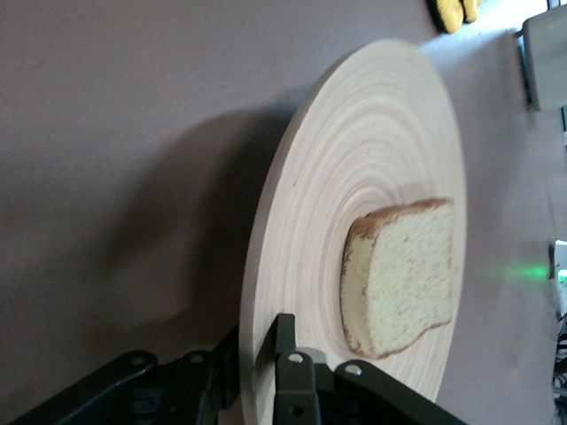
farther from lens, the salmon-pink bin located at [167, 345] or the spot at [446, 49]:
no salmon-pink bin in this image
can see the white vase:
no
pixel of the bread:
[403, 275]
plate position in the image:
[354, 196]
